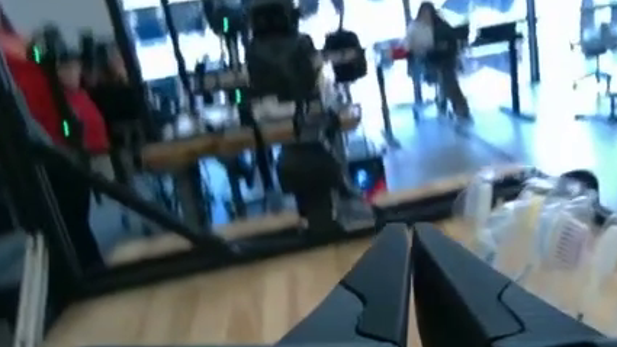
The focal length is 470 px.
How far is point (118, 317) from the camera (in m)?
0.590
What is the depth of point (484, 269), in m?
0.080
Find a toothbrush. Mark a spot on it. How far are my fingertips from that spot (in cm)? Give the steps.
Where the fingertips would meet: pixel (417, 247), depth ≈ 10.9 cm
Toothbrush: pixel (609, 244), depth ≈ 27.2 cm
Forward = object depth - fingertip depth = 27.2 - 10.9 = 16.3 cm
Right of the fingertips ≈ 12.7 cm
Down from the fingertips ≈ 2.7 cm
Straight-line distance = √(forward² + right² + down²) = √(16.3² + 12.7² + 2.7²) = 20.8 cm
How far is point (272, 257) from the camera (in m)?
0.682
